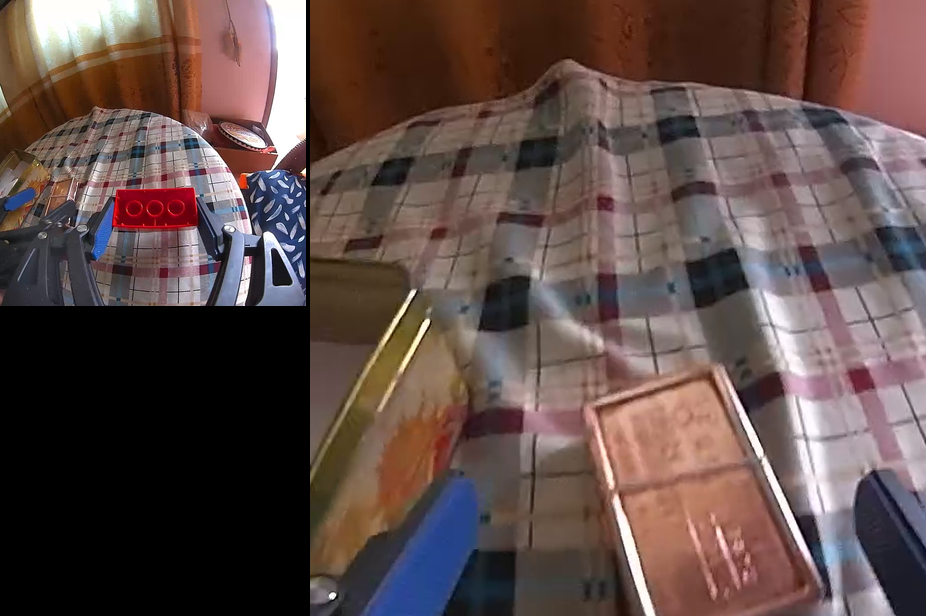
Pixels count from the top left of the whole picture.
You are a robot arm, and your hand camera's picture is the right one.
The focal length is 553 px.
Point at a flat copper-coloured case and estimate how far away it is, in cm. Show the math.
Location: (700, 507)
Opposite edges: (614, 538), (778, 482)
Size in pixels = sqrt((778 - 614)^2 + (538 - 482)^2) = 173 px
True size ≈ 4.2 cm
Depth = focal length * true size / size in pixels = 553 * 4.2 / 173 = 13.4 cm
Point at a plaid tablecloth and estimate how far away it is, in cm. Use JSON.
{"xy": [680, 217], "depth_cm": 22.5}
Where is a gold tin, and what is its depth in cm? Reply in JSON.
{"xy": [355, 397], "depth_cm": 11.0}
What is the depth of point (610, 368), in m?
0.179
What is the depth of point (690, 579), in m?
0.116
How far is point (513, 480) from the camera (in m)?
0.153
